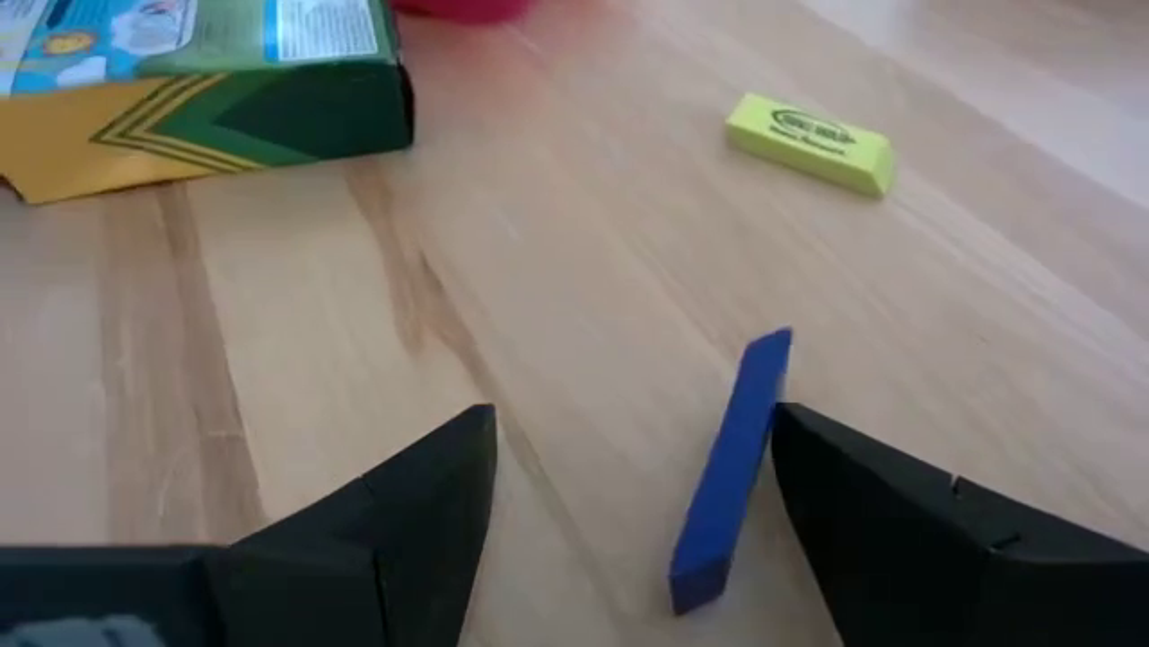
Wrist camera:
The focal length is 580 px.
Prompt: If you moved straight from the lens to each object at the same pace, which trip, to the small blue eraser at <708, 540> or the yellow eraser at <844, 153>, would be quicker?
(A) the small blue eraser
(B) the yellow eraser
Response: (A)

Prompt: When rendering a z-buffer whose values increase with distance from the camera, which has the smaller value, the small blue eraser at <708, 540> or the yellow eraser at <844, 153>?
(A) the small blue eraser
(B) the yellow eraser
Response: (A)

